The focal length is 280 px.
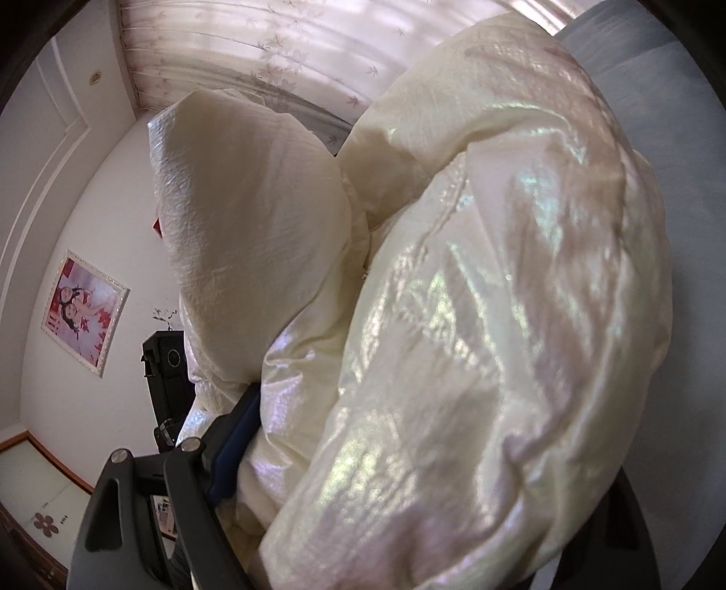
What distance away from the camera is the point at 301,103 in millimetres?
1063

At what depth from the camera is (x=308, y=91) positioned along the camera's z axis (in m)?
0.992

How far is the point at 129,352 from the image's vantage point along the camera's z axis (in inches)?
40.86

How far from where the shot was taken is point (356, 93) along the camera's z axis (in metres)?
0.958

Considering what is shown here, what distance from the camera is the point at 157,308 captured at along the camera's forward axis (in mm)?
1168

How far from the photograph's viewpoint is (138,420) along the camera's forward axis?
96.8 cm

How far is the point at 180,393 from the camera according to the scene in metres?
0.273

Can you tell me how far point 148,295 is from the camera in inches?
45.21

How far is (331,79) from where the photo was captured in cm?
91.0
